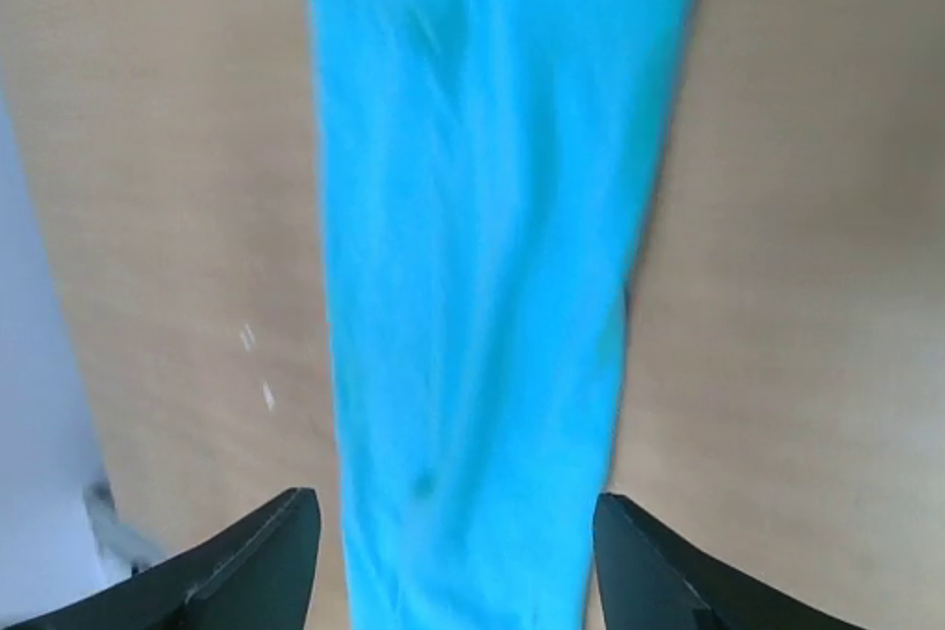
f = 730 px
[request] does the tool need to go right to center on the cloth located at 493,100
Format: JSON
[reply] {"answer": true}
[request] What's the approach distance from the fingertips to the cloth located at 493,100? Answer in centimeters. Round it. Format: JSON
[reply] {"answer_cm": 20}
